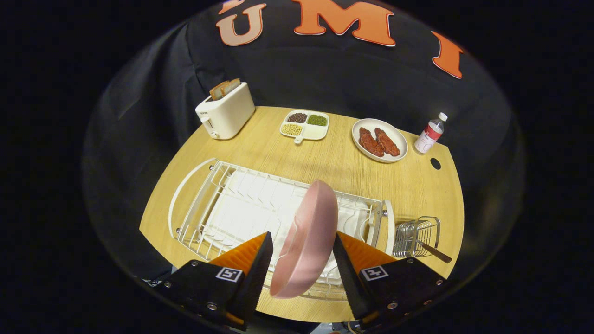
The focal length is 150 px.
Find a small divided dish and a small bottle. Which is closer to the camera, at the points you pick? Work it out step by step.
Small divided dish: at (312, 132), depth ≈ 47.5 cm
Small bottle: at (423, 144), depth ≈ 38.1 cm
Compare the depths: 38.1 < 47.5
Closer to the camera: small bottle
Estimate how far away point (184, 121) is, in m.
0.67
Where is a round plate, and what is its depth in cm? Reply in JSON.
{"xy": [370, 123], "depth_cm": 49.0}
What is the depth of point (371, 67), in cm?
36.9
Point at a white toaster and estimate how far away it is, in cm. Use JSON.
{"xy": [225, 112], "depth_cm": 40.2}
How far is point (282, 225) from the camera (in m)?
0.32
